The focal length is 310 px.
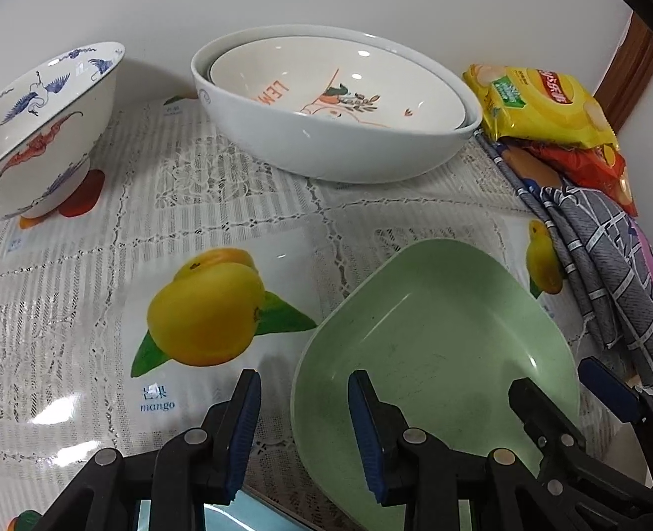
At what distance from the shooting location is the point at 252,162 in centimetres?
19.6

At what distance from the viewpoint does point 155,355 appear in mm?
116

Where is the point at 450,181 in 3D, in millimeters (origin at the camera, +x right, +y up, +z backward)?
(99, 69, -225)

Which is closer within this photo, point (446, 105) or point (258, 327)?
point (258, 327)

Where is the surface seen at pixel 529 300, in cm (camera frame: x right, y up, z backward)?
(11.4, -1.6, -14.3)

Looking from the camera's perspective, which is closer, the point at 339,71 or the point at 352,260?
the point at 352,260

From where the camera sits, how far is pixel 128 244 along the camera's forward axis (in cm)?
14.8

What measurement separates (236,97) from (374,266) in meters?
0.110

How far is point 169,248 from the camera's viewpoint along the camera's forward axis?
0.151 m

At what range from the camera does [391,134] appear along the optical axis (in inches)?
5.02

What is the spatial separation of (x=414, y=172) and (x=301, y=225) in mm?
76

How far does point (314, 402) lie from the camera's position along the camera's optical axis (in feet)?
0.370

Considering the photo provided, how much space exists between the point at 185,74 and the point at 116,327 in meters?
0.241

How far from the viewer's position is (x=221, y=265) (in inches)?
5.62

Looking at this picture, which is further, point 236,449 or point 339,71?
point 339,71

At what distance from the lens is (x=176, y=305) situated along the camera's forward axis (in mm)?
127

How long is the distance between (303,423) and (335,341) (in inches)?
1.44
